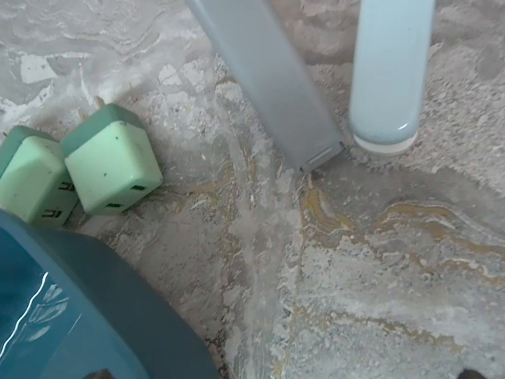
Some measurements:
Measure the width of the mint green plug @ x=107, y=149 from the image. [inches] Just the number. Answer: 1.7
